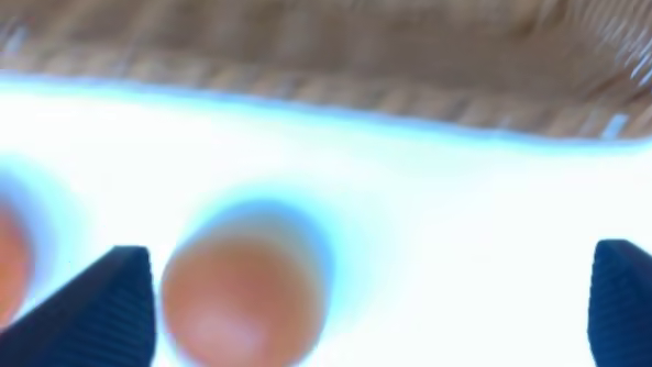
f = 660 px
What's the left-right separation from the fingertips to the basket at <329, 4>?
About 0.5 in left, I think.
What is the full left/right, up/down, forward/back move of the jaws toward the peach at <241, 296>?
To get to the peach at <241, 296>: 1.8 in left, 3.4 in down and 4.2 in forward.
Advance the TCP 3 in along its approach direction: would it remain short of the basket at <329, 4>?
yes
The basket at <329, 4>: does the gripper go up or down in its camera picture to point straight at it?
Up, in the image.
